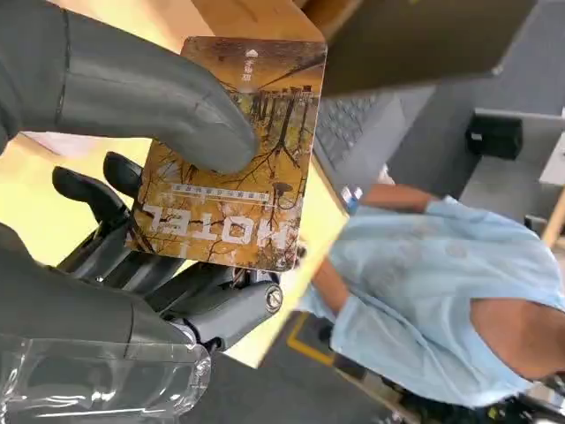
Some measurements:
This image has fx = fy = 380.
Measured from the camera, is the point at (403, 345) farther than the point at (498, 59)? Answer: Yes.
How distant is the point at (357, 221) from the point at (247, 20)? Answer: About 69.6 cm.
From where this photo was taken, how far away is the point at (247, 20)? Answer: About 33.0 cm.
